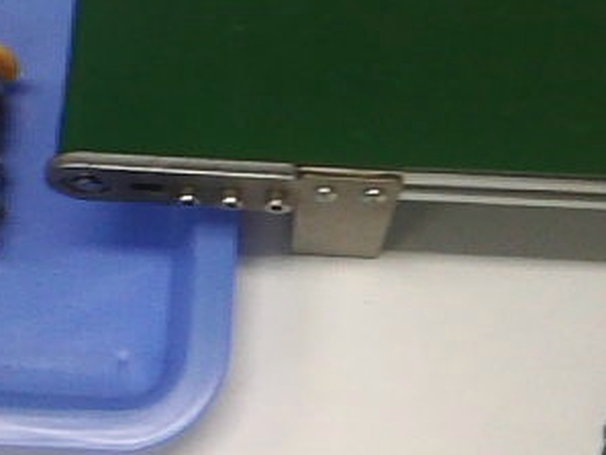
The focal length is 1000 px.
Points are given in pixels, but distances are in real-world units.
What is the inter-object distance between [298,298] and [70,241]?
88mm

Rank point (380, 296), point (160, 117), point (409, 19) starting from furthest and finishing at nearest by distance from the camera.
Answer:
point (380, 296)
point (409, 19)
point (160, 117)

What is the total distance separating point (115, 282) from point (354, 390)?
0.095m

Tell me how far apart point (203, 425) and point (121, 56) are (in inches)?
5.15

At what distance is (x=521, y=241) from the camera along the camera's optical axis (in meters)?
0.389

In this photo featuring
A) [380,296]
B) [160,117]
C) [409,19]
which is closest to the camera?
[160,117]

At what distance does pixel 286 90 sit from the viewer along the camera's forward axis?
326 millimetres

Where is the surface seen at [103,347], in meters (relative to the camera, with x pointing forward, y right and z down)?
(0.358, -0.072, 0.043)

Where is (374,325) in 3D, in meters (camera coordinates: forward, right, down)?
(0.372, 0.026, 0.036)

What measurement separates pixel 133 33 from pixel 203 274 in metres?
0.085

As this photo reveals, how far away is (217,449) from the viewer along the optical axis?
34.9 centimetres

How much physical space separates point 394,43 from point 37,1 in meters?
0.164

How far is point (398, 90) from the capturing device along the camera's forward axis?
0.329 metres

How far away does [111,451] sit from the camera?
0.318 metres

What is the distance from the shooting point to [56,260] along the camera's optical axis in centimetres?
36.8

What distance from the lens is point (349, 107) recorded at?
1.067ft

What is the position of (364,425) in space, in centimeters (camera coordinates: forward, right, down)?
(35.7, 2.1, 7.0)

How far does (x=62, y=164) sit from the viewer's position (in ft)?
1.018

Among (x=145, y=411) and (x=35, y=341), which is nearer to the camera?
(x=145, y=411)

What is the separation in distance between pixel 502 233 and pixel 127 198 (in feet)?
0.486

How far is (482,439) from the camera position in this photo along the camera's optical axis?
35.8cm

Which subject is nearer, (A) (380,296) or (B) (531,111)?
(B) (531,111)
